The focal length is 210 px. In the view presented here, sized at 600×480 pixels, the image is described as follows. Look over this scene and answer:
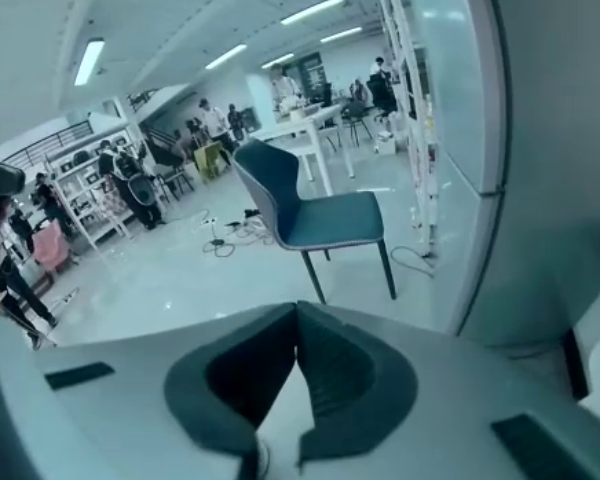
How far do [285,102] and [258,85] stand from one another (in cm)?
357.4

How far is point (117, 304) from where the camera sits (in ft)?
5.163

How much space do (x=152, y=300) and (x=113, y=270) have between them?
1.351 metres

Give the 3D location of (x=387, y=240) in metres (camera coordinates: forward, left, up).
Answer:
(1.315, -0.571, -0.011)

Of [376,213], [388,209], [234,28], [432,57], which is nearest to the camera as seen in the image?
[432,57]

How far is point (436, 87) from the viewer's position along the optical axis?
459mm

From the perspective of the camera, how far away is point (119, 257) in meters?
2.410

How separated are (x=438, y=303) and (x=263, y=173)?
36.20 inches

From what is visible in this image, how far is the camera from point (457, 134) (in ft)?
1.272

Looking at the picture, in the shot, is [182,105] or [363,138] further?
[182,105]

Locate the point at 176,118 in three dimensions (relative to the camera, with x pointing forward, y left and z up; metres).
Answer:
(4.060, 3.058, 2.883)

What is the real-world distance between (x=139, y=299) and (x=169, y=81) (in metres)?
4.891

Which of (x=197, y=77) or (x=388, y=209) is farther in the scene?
(x=197, y=77)

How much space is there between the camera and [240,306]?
1246 mm

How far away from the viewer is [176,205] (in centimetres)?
352.2

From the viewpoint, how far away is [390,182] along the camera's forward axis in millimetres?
1895

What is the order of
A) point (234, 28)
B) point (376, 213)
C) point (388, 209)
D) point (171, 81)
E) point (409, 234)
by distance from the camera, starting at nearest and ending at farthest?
point (376, 213) → point (409, 234) → point (388, 209) → point (234, 28) → point (171, 81)

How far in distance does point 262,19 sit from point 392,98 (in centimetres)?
346.5

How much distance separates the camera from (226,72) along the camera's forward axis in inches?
142.52

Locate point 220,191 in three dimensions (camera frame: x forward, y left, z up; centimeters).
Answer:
(327.6, 133.5, 78.5)

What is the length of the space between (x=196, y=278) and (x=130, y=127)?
4.447m

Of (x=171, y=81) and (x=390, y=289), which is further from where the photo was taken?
(x=171, y=81)

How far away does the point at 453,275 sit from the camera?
22.53 inches
